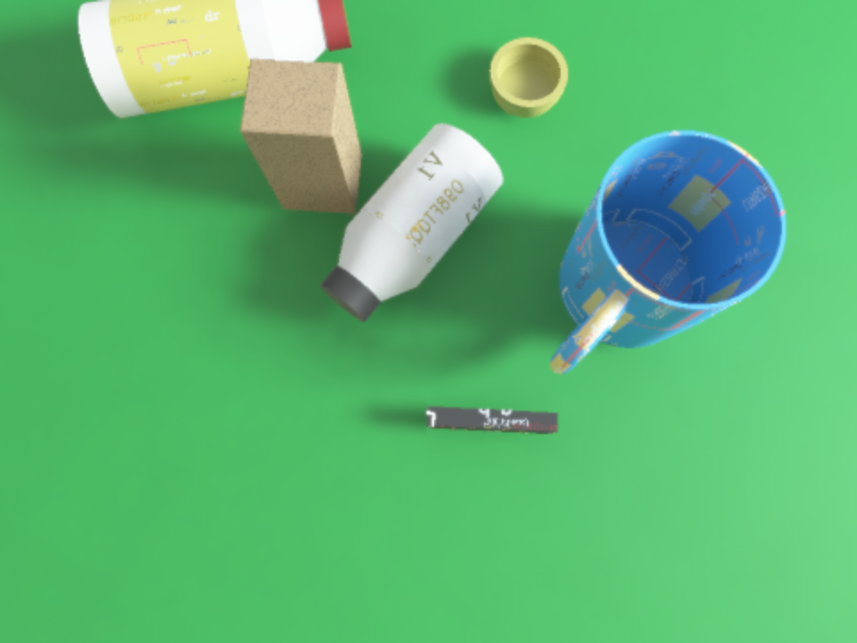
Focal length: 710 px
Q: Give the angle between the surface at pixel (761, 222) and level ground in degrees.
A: around 90 deg
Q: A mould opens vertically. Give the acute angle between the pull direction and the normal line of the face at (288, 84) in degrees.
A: around 0 deg
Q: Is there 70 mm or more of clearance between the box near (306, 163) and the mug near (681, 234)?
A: yes
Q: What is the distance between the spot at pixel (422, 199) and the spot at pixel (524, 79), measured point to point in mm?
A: around 120 mm
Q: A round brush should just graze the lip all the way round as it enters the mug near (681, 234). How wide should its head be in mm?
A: around 75 mm
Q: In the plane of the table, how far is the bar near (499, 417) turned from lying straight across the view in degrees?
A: around 3 deg
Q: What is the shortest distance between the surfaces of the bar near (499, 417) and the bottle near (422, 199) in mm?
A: around 53 mm
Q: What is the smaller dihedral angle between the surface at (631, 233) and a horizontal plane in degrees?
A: around 1 deg
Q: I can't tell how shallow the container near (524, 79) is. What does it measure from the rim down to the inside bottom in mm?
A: around 15 mm
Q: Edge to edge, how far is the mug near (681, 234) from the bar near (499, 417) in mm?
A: around 23 mm
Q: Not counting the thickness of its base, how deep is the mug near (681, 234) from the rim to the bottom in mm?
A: around 101 mm
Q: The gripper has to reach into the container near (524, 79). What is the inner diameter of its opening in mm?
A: around 36 mm
